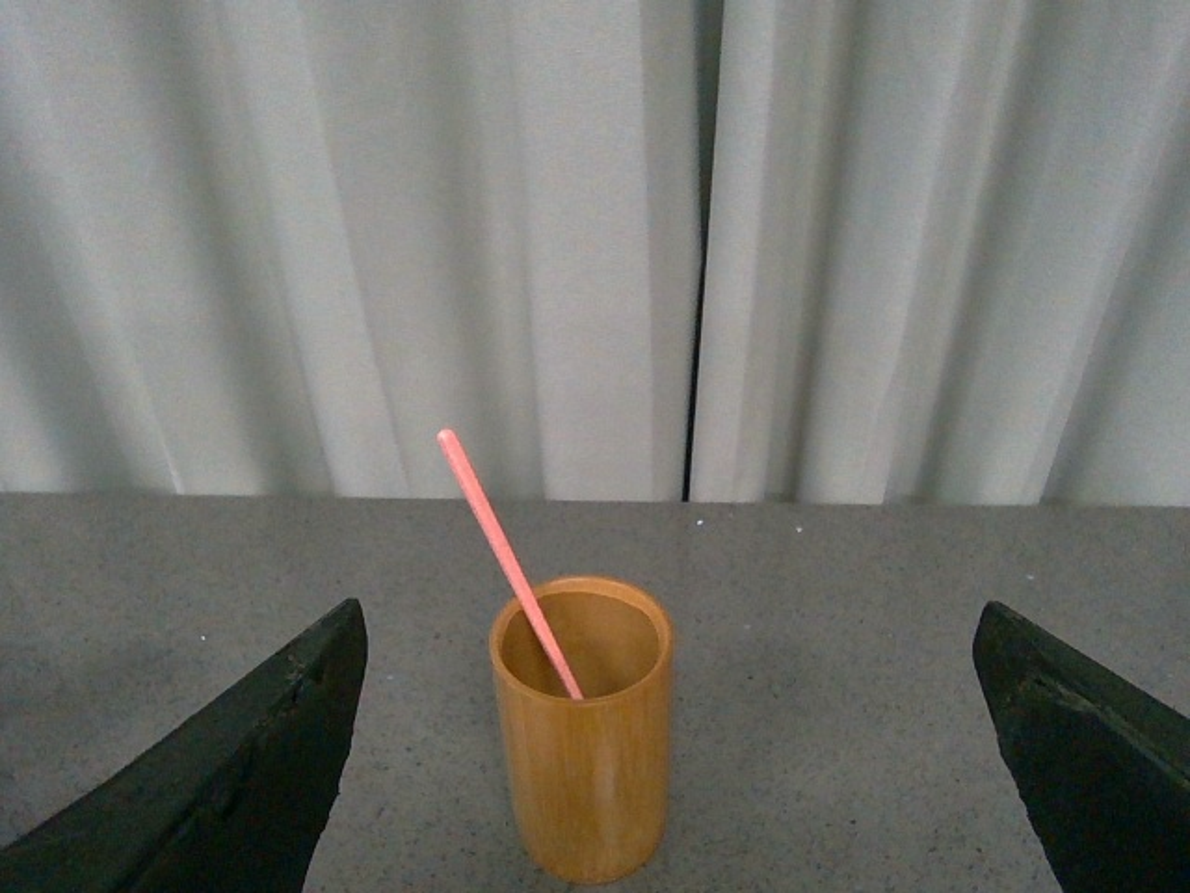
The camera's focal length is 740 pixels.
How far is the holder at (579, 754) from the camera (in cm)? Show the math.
True span ≈ 7.2 cm
Edges: (502, 730), (670, 730)
Span in pixels = 670 − 502 = 168 px
Distance from the camera = focal length × true span / span in pixels = 740 × 7.2 / 168 = 31.7 cm
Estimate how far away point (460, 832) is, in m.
0.377
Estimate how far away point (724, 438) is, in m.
0.610
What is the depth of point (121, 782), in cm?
6.7
